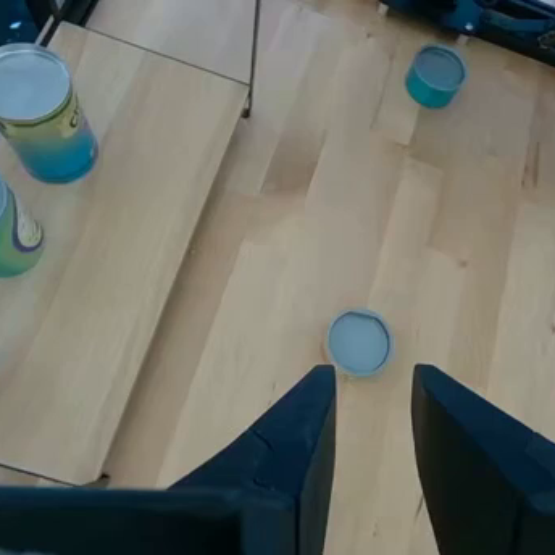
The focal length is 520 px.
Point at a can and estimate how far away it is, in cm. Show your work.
Position in the image: (21, 86)
Endpoints: (5, 135), (72, 87)
Size in pixels = sqrt((72 - 5)^2 + (135 - 87)^2) = 82 px
Actual size ≈ 6.3 cm
Distance from the camera = focal length * actual size / size in pixels = 520 * 6.3 / 82 = 40.0 cm
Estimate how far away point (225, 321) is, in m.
0.508
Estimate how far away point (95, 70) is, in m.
0.510
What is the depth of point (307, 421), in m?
0.077
